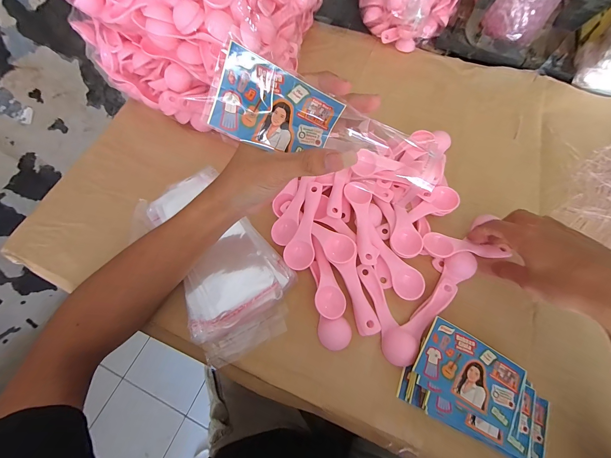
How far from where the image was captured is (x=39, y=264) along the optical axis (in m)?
0.33

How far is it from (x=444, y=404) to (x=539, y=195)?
0.999 feet

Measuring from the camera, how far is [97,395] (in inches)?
39.93

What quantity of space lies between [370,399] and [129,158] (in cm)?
45.3

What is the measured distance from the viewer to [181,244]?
0.802ft

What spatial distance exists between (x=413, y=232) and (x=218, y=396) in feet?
1.67

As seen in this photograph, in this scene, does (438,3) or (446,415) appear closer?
(446,415)

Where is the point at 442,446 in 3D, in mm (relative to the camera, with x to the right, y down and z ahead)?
(132, 210, 250)

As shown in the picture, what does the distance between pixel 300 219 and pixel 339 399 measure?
0.649ft

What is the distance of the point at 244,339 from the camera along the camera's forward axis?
0.887 ft

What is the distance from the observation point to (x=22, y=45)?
2.099ft

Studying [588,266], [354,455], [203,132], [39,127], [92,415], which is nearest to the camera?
[588,266]

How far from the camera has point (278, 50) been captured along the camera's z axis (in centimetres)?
36.9

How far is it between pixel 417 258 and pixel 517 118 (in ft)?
1.02

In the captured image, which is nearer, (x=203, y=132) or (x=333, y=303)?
(x=333, y=303)

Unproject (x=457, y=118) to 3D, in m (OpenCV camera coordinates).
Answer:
(0.250, -0.182, 0.425)

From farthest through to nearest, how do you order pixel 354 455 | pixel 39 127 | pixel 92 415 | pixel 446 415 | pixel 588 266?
pixel 92 415
pixel 39 127
pixel 354 455
pixel 446 415
pixel 588 266

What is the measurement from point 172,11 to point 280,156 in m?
0.26

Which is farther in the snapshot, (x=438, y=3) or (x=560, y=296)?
(x=438, y=3)

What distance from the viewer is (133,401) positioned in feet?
3.46

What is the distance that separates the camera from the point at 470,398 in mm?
241

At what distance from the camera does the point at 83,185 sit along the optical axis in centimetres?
35.9

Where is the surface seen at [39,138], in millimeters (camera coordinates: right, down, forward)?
(-756, -257, 737)
